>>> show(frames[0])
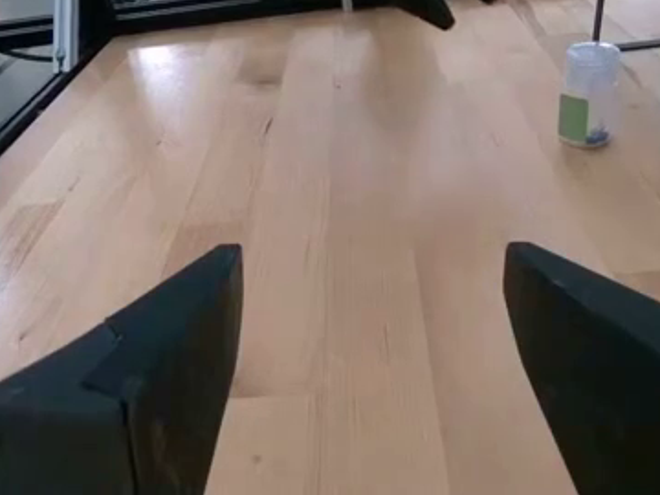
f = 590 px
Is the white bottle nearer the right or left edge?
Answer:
right
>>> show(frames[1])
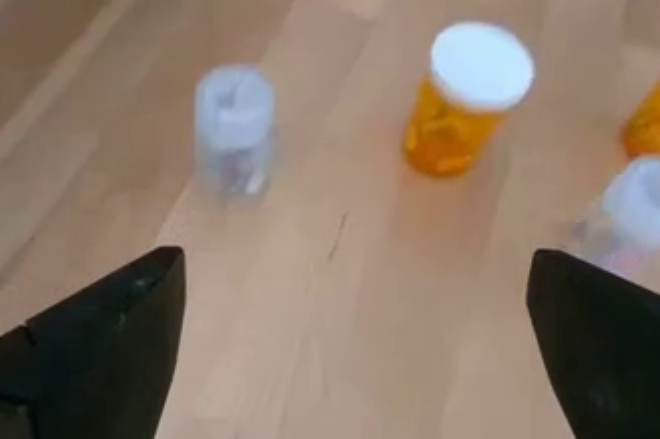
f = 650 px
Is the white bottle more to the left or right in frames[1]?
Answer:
right
